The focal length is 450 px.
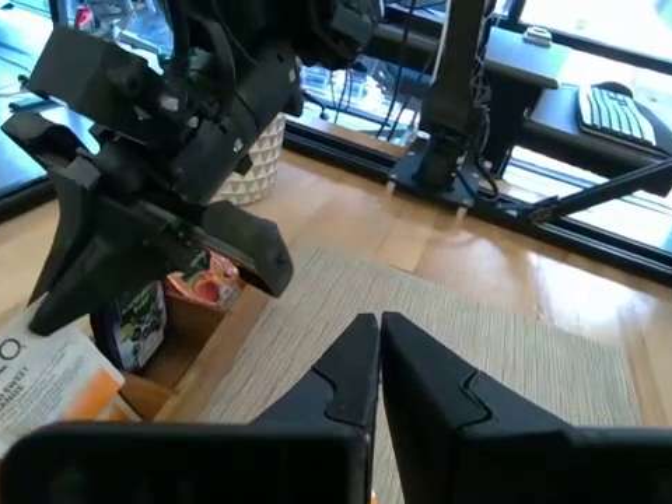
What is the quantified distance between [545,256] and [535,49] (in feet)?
2.358

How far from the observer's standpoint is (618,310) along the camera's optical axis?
54.0 cm

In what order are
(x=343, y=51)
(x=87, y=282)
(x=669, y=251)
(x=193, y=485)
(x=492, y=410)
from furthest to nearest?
(x=669, y=251), (x=343, y=51), (x=87, y=282), (x=492, y=410), (x=193, y=485)

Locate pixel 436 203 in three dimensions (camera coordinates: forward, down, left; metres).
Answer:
(0.666, -0.070, -0.146)

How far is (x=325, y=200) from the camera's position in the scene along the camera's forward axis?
1.980ft

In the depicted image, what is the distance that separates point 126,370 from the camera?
29.8 cm

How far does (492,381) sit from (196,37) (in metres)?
0.206

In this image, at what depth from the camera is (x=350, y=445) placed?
3.5cm

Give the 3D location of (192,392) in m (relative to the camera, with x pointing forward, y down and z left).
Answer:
(0.273, 0.086, 0.087)

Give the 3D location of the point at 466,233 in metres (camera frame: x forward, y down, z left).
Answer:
(0.613, -0.025, -0.175)

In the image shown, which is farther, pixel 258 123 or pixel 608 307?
pixel 608 307

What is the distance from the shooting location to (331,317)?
1.385 ft

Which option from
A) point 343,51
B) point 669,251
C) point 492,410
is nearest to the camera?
point 492,410

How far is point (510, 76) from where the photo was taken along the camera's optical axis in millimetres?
863

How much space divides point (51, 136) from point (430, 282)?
386mm

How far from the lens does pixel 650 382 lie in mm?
444

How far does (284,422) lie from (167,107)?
177 mm

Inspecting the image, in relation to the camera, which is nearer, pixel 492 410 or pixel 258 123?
pixel 492 410

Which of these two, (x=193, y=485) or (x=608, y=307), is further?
(x=608, y=307)

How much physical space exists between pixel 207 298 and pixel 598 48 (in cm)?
253.7

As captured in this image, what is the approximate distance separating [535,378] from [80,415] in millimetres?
365

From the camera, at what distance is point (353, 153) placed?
28.68 inches

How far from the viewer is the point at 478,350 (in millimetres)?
427
